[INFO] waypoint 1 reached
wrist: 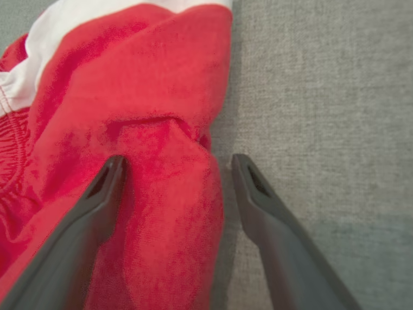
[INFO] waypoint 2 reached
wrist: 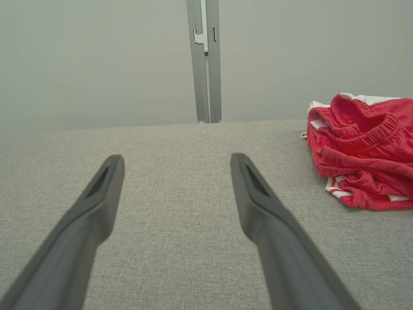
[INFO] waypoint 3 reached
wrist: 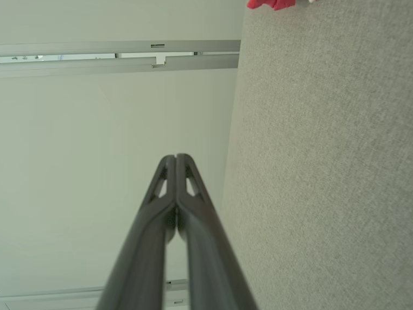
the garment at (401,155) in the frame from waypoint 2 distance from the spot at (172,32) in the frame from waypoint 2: 57.9 cm
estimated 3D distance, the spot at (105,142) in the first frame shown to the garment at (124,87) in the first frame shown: 2.4 cm
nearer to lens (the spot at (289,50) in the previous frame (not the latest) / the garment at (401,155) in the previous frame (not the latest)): The garment at (401,155) in the previous frame (not the latest)
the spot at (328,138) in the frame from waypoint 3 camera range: 21.3 cm
